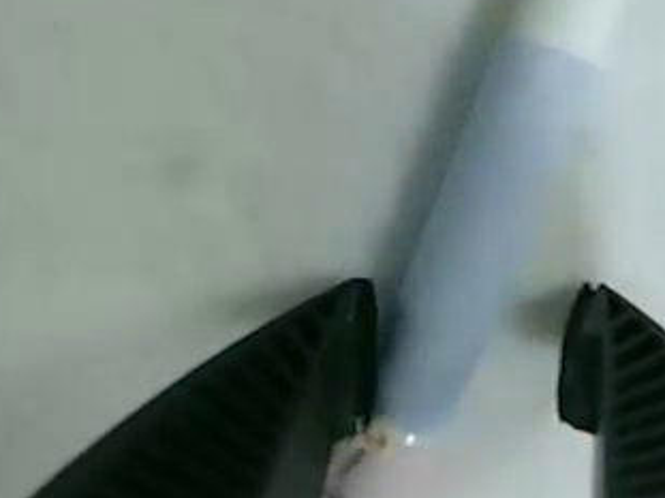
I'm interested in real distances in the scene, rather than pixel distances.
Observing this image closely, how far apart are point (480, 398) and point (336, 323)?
36 millimetres

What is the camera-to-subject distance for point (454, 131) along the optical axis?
13.7cm

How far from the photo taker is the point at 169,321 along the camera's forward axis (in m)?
0.147

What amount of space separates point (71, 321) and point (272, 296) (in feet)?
0.097

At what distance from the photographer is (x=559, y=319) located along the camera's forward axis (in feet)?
0.467

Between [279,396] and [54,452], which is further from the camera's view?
[54,452]

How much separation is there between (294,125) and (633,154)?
49mm

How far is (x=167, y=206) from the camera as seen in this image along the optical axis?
5.59 inches

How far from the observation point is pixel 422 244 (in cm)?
13.9

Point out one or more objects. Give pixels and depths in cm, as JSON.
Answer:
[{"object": "pen", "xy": [492, 180], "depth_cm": 13.1}]

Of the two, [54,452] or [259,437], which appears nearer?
[259,437]

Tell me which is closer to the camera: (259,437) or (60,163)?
(259,437)

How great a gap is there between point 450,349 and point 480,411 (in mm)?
15

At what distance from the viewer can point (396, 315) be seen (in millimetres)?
144

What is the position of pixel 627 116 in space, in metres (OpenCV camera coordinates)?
(0.042, -0.019, 0.134)

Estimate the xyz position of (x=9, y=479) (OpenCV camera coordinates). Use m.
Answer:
(-0.048, 0.035, 0.155)

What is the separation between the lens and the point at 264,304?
0.477ft

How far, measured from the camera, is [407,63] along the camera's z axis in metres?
0.134
